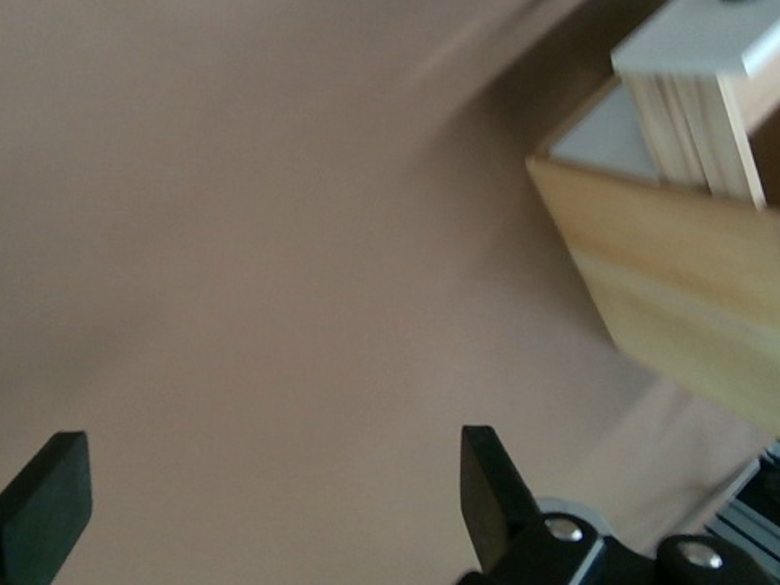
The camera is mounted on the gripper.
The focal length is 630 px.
1. If the gripper moves 300 millimeters in the direction it points, is it still short of the drawer at (711, 51), or not? Answer yes or no.
No.
2. In the left-right direction, how far is the drawer at (711, 51) from the fingers?
That's 208 millimeters to the right.
3. How much up or down, in gripper terms, separates the jaws' aim from the drawer at (711, 51)?
125 millimeters up.
